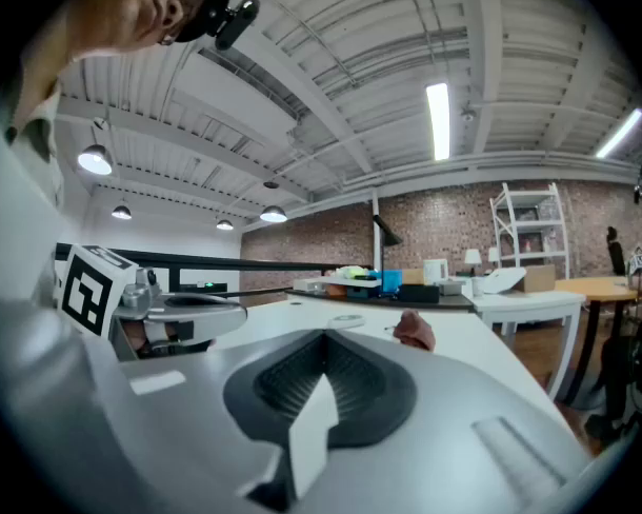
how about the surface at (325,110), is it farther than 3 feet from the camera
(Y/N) Y
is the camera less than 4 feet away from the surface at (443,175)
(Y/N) N
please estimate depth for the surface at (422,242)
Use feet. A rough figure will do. 8
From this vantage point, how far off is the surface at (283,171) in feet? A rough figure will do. 8
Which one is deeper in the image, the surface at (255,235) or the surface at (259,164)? surface at (255,235)
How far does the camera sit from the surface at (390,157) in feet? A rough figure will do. 8
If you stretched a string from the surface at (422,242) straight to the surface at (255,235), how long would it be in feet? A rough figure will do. 18
